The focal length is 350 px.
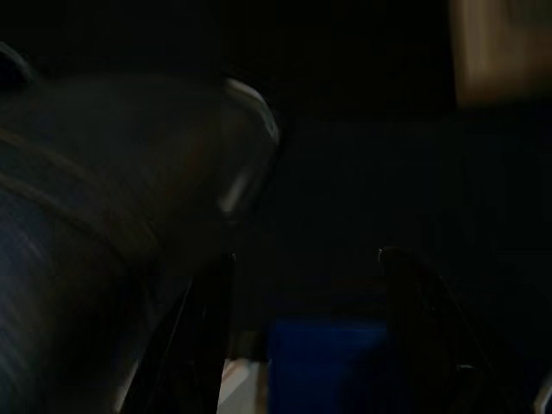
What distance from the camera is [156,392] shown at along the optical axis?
0.212ft

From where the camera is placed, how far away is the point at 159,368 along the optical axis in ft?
0.220

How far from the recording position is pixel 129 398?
0.063m
